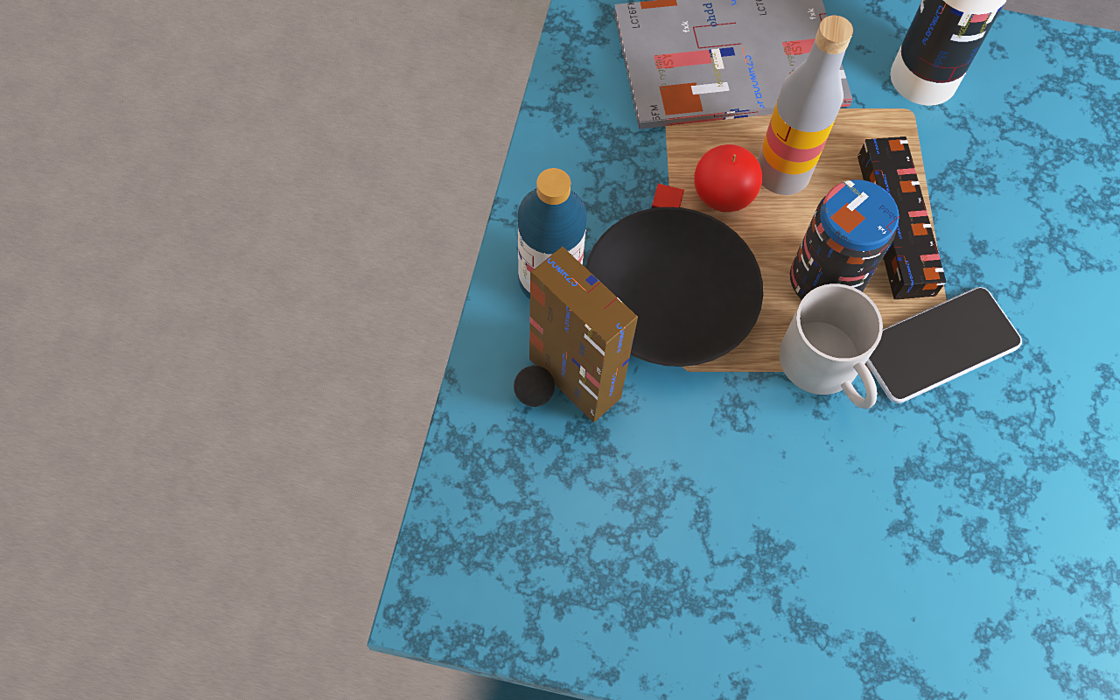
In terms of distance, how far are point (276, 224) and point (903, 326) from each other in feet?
3.96

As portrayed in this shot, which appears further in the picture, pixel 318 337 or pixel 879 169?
pixel 318 337

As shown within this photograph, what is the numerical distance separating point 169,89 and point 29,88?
0.833ft

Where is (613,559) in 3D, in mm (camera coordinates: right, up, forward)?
(50, -193, 1057)

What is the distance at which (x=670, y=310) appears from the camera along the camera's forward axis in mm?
1159

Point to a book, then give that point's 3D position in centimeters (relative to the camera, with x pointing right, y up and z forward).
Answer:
(714, 56), at (17.3, 32.8, 128.2)

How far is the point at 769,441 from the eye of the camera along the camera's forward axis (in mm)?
1109

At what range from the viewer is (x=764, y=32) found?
4.256 feet

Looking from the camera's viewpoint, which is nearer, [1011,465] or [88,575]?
[1011,465]

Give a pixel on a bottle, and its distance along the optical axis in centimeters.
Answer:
(805,111), 109.5 centimeters

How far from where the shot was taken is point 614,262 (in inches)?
45.86

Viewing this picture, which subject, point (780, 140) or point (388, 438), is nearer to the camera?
point (780, 140)

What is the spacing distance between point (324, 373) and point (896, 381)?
1045 mm

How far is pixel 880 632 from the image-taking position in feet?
3.40

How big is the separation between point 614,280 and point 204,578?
3.054 feet

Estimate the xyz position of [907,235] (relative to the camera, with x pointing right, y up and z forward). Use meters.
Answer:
(0.354, 0.116, 1.168)

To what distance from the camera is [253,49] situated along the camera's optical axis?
215.2 centimetres

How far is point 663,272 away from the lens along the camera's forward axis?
1.18 metres

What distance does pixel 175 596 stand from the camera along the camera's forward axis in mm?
1731
